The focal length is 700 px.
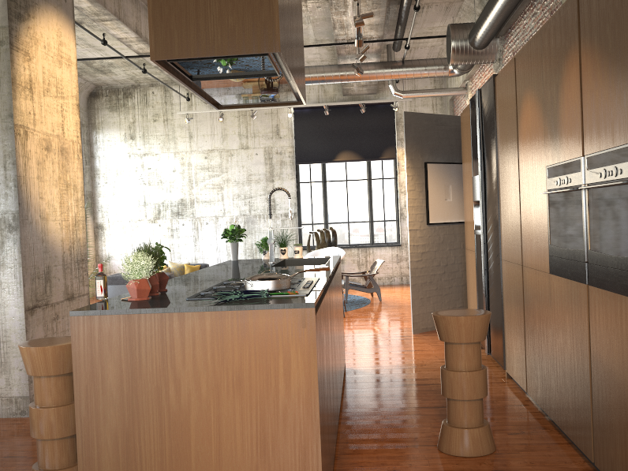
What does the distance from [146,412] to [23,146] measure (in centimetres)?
380

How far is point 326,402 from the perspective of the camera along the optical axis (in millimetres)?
4033

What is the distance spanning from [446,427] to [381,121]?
12.8 meters

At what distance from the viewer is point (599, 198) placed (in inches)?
161

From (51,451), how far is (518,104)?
4.50m

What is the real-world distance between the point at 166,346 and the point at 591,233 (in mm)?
2589

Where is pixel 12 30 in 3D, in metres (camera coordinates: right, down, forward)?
(-2.71, -1.84, 6.27)

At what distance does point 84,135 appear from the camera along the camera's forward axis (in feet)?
56.7

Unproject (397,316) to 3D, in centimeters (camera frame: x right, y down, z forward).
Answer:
(138, 135, 1163)

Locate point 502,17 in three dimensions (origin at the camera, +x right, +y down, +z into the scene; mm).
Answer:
(2464, -2839, 9165)

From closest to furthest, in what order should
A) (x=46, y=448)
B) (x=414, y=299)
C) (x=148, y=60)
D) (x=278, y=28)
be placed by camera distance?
1. (x=278, y=28)
2. (x=46, y=448)
3. (x=414, y=299)
4. (x=148, y=60)

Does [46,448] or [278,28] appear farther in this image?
[46,448]

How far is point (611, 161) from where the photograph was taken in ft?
12.7

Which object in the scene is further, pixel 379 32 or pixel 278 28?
pixel 379 32

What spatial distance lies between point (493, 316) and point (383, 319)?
13.0ft

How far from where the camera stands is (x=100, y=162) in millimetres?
17589

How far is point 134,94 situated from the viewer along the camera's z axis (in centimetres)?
1748

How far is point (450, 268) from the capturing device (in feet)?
33.9

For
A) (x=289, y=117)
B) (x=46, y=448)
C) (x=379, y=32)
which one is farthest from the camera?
(x=289, y=117)

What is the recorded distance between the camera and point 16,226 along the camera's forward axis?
246 inches

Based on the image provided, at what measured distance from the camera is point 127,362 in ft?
11.5

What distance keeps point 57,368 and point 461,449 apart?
8.91 ft

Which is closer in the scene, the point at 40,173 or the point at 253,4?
the point at 253,4
